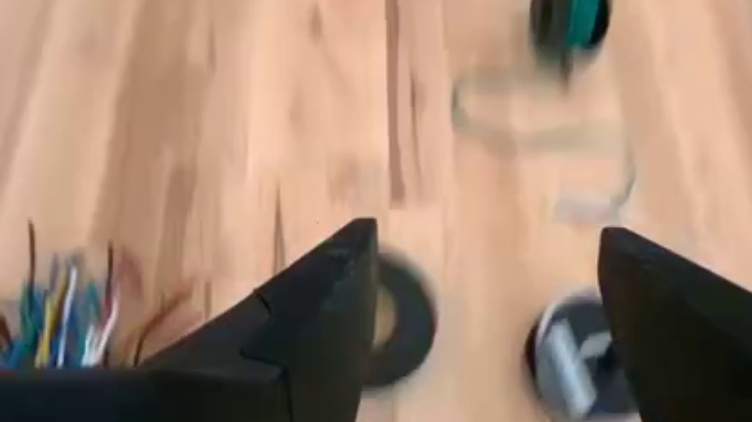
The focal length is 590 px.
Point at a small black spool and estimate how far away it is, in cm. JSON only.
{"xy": [401, 351], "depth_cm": 31.7}
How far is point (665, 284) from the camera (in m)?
0.081
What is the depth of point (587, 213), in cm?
39.7
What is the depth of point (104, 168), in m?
0.346
